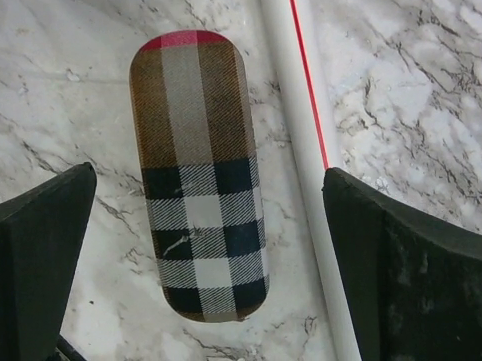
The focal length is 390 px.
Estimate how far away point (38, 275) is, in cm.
10.5
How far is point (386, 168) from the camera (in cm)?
23.8
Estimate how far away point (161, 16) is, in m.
0.22
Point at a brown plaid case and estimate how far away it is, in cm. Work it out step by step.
Position in the image: (189, 88)
Opposite edges: (180, 31), (221, 321)
Apparent span = sqrt((221 - 180)**2 + (321 - 31)**2) = 293 px
Real span ~ 15.4 cm
Depth = focal length * real span / apparent span = 390 * 15.4 / 293 = 20.5 cm
